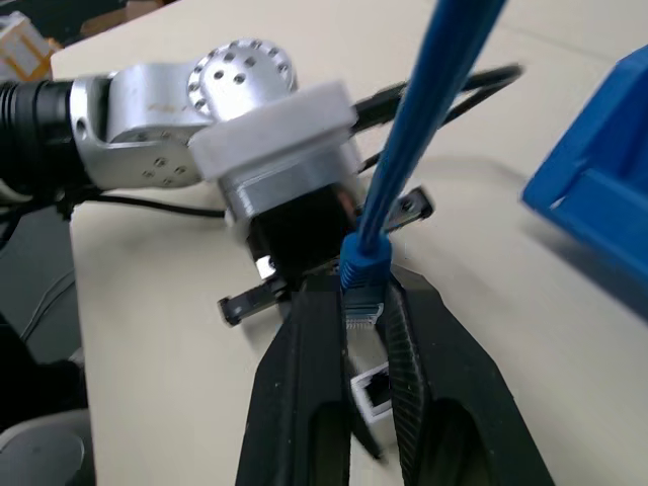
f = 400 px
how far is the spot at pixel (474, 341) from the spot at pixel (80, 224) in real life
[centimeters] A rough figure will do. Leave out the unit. 30
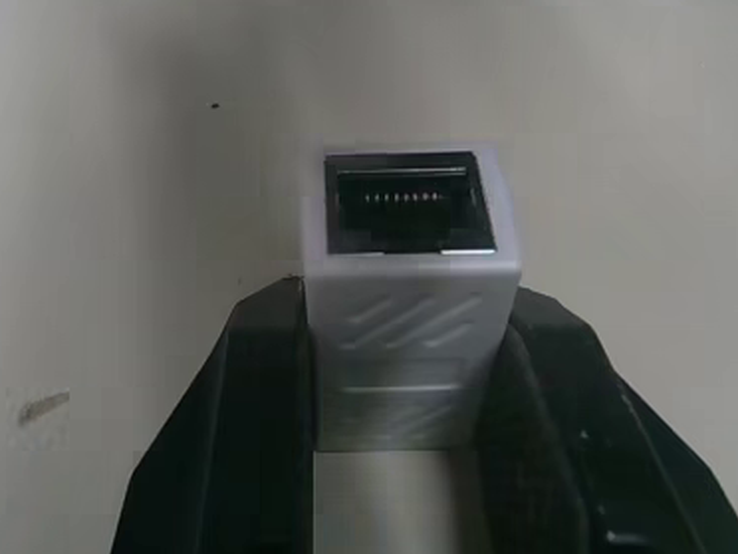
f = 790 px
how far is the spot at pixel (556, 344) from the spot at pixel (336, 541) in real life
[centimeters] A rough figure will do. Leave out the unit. 3
